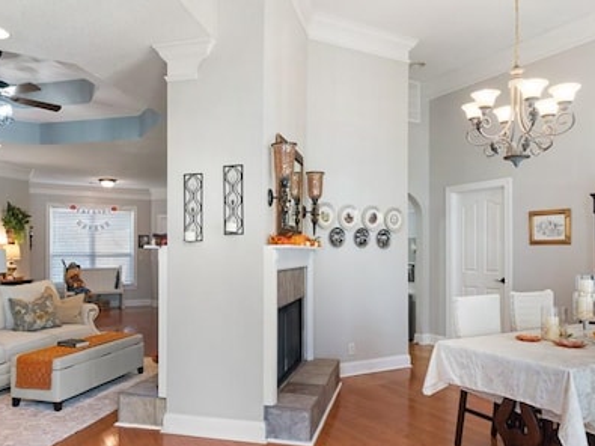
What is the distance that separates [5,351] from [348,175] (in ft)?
12.3

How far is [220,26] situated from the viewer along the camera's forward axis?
359cm

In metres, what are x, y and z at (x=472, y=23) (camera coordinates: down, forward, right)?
(-2.01, 5.34, 1.77)

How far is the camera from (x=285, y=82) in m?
4.13

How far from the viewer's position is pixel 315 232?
506 cm

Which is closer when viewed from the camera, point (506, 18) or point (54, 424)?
point (54, 424)

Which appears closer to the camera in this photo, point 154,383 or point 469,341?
point 469,341

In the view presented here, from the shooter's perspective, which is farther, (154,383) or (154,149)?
(154,149)

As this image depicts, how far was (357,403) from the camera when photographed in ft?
13.8

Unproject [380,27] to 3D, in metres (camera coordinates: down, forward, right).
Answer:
(-2.00, 5.39, 0.85)

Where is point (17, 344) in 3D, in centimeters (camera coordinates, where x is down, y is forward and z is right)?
(114, 457, -264)

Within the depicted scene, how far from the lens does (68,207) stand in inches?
433

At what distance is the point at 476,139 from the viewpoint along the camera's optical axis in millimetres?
6418

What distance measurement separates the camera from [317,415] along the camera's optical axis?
3522 millimetres

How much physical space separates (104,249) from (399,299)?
8211 mm

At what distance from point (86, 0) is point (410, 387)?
4.04 m

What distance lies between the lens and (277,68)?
12.7 feet

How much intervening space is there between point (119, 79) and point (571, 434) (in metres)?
4.08

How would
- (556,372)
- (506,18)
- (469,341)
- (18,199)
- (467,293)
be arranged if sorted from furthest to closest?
1. (18,199)
2. (467,293)
3. (506,18)
4. (469,341)
5. (556,372)

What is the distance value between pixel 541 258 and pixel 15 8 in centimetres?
525

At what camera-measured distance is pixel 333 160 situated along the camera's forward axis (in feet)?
17.4

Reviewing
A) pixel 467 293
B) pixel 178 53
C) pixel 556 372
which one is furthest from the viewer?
pixel 467 293

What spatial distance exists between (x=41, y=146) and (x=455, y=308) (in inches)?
256
